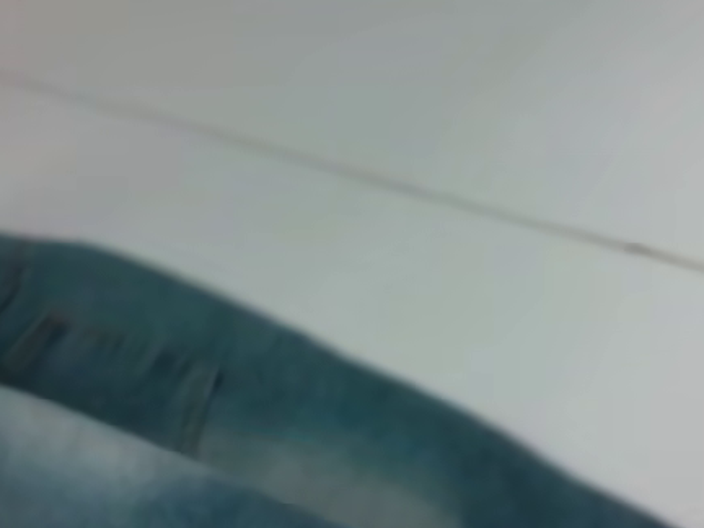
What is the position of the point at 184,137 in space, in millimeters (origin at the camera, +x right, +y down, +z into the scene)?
(-104, -79, 617)

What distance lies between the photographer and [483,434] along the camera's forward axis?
38.8cm

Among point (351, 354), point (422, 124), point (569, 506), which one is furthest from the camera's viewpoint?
point (422, 124)

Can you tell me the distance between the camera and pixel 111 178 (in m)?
0.600

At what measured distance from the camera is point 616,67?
564 mm

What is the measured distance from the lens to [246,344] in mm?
457

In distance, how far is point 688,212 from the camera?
46.1cm

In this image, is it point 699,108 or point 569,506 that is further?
point 699,108

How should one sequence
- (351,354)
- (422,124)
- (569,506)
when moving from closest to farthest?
1. (569,506)
2. (351,354)
3. (422,124)

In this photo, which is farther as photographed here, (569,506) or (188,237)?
(188,237)

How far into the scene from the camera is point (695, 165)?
0.485 metres

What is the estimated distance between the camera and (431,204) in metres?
0.509

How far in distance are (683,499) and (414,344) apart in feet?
0.435

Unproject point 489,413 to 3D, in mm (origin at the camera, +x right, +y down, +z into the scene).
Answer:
(55, 60, 398)

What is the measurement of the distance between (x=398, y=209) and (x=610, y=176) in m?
0.107

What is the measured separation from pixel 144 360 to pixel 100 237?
115 millimetres

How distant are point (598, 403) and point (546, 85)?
0.778 feet

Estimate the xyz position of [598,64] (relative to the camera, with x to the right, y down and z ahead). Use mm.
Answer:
(142, -115, 571)

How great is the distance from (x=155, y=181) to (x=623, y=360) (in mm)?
305

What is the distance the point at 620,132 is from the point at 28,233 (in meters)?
0.335

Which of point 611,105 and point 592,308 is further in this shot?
point 611,105

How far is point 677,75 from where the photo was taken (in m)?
0.545

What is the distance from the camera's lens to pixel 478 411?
399 millimetres
